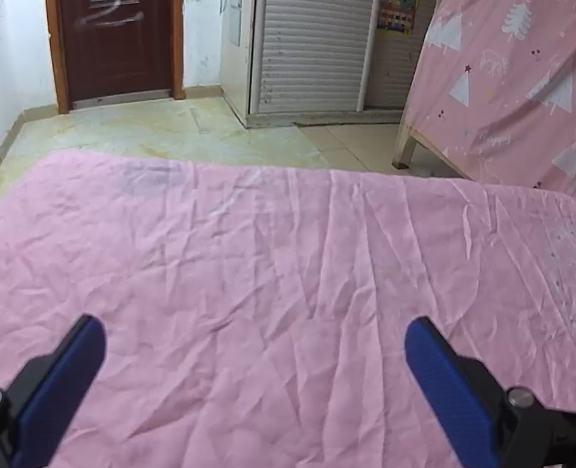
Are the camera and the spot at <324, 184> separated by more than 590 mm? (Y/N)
N

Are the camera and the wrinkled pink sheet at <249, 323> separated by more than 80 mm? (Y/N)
Y

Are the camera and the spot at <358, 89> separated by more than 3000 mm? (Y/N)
N

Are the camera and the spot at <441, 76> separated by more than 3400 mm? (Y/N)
N

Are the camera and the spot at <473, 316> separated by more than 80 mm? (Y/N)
Y

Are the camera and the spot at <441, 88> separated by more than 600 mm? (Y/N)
Y

